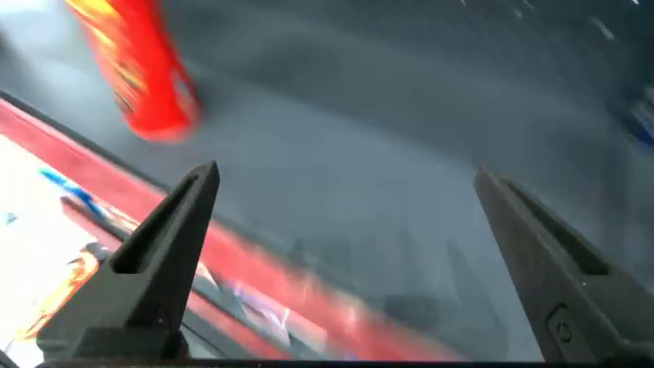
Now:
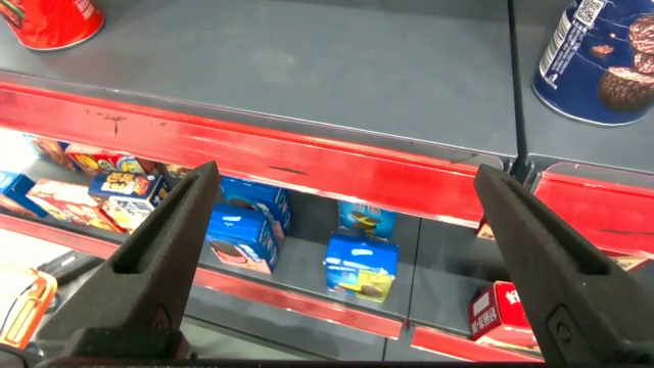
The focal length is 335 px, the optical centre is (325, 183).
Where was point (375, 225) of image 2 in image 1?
hidden
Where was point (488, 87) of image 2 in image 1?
hidden
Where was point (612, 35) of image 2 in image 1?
out of view
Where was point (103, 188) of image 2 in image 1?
hidden
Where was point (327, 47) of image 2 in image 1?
[411, 230]
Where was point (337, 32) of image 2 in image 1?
[424, 213]
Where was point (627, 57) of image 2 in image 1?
out of view
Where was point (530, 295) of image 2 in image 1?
on the gripper
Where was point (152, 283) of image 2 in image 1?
on the gripper
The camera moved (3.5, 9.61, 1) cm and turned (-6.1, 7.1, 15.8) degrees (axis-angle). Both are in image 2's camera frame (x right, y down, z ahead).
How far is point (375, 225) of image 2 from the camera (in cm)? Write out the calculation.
Same point in image 1: hidden, so can't triangulate
Depth: about 56.3 cm
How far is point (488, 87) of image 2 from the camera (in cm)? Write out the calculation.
Same point in image 1: hidden, so can't triangulate
Depth: about 21.2 cm
